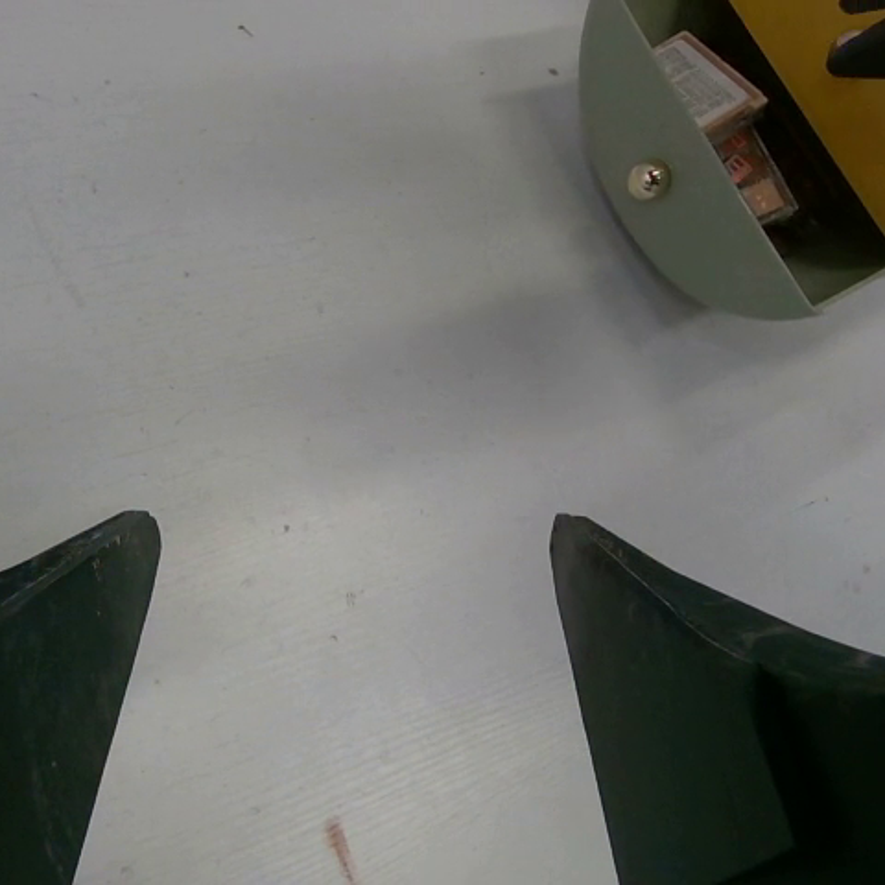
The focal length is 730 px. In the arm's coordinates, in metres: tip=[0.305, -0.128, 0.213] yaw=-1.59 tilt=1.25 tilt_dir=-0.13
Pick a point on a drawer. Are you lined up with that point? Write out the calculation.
Drawer: pixel (686, 205)
Going straight down, the gripper lands at: (233, 627)
Error right in the image ≈ 0.219 m
Error up in the image ≈ 0.223 m
Image right, in the arm's axes = (cos(yaw), sin(yaw)) = (cos(-1.59), sin(-1.59)) = (-0.019, -1.000)
Image up, in the arm's axes = (-sin(yaw), cos(yaw)) = (1.000, -0.019)
Move = error right × image right + error up × image up = 0.219 × (-0.019, -1.000) + 0.223 × (1.000, -0.019) = (0.219, -0.223) m
New position = tip + move = (0.305, -0.128) + (0.219, -0.223) = (0.524, -0.351) m
Distance to move = √(0.219² + (-0.223)²) = 0.313 m
Lined up (within 0.02 m)? 0.313 ≥ 0.02, so no
